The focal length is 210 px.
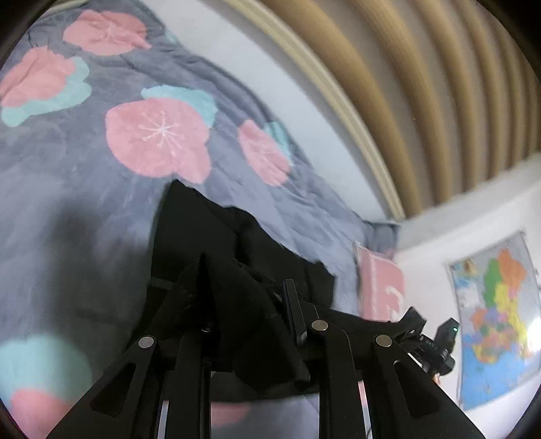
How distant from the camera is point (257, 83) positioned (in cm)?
53.6

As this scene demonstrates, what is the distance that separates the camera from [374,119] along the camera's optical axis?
0.572 meters

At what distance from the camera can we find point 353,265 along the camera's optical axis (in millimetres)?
849

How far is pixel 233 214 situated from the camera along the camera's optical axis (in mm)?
355

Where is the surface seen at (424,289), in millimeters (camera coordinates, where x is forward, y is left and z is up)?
(874, -871, -332)

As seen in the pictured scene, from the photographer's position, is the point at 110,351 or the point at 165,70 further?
the point at 165,70

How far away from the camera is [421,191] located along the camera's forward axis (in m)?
0.790

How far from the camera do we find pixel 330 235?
28.92 inches

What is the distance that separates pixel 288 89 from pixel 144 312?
26.65 inches

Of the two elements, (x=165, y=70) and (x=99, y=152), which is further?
(x=165, y=70)

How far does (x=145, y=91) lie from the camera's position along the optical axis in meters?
0.306

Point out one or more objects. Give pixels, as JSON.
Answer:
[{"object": "white wall", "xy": [473, 216]}, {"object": "black jacket", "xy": [210, 243]}, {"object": "wooden slats", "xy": [423, 84]}]

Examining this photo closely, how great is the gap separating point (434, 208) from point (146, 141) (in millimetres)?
1262

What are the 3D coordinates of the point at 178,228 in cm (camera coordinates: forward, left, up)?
(27.8, 12.6, 0.2)

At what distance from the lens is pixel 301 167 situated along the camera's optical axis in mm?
698

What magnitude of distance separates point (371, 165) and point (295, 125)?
1.123 ft

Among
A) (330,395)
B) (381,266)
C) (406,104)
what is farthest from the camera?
(381,266)

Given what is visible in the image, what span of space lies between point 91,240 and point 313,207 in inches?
25.02
